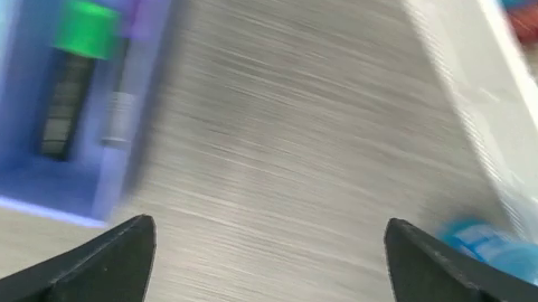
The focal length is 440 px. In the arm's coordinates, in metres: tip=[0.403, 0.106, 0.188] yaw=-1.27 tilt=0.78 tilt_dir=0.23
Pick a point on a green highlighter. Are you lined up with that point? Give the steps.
Green highlighter: at (88, 24)
Spot straight below the gripper: (254, 172)
Gap right in the picture ~ -0.106 m
Gap up in the picture ~ 0.096 m
Picture right, in the arm's axes = (cos(yaw), sin(yaw)) = (cos(-1.27), sin(-1.27)) = (0.296, -0.955)
Picture up, in the arm's axes = (-sin(yaw), cos(yaw)) = (0.955, 0.296)
Move = gap right * picture right + gap up * picture up = -0.106 * (0.296, -0.955) + 0.096 * (0.955, 0.296) = (0.060, 0.130) m
New position = tip + move = (0.403, 0.106) + (0.060, 0.130) = (0.463, 0.236) m
Length of the move = sqrt(0.060**2 + 0.130**2) = 0.143 m
Lined up (within 0.02 m)? 0.143 >= 0.02, so no
